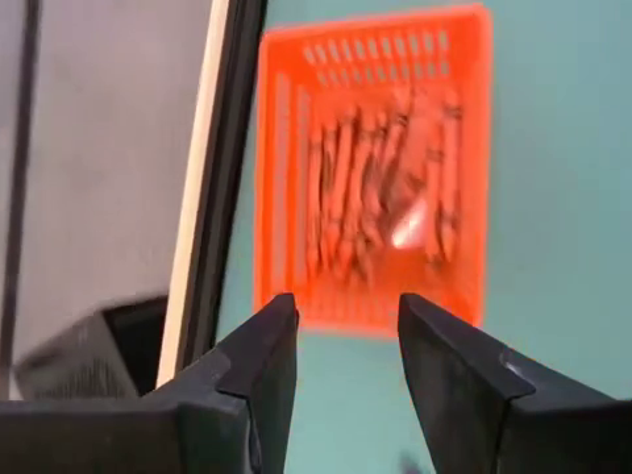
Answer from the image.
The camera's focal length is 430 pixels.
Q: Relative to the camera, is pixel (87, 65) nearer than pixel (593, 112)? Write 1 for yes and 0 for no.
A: 0
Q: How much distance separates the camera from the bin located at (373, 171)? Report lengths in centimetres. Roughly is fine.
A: ~27 cm
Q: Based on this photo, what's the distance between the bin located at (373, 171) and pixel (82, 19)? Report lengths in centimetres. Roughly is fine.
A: ~142 cm
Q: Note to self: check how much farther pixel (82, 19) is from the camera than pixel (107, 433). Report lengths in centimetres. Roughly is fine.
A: ~125 cm
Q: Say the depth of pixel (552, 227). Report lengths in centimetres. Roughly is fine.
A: ~24 cm
